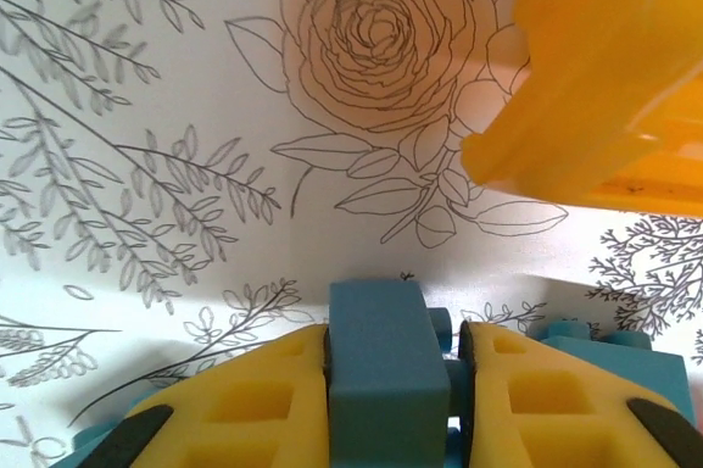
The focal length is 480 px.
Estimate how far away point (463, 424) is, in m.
0.08
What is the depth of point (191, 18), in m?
0.09
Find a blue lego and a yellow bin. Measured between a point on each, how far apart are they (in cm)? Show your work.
Blue lego: at (389, 391), depth ≈ 7.0 cm
Yellow bin: at (643, 111), depth ≈ 4.6 cm
Offset in the image plane ≈ 4.5 cm
Depth offset = 7.0 − 4.6 = 2.4 cm
Straight-line distance = √(offset in the image plane² + depth offset²) = √(4.5² + 2.4²) = 5.1 cm
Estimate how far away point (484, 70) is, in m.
0.09
